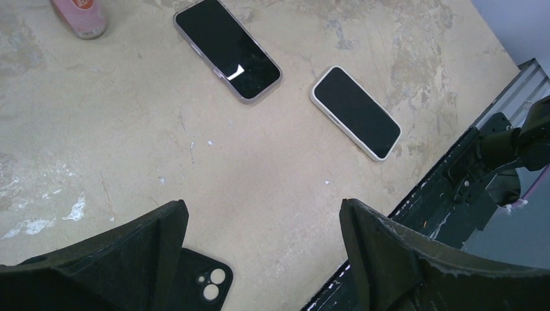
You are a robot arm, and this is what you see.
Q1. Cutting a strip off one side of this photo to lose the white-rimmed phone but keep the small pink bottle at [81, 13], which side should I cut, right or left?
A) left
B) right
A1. B

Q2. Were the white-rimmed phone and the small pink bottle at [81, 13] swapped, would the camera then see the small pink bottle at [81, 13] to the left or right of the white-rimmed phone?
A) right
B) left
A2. A

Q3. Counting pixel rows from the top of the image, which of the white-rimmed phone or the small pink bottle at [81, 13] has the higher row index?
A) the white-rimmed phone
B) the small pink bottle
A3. A

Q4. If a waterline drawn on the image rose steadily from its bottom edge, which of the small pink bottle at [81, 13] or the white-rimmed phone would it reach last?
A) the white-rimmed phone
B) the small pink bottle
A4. B

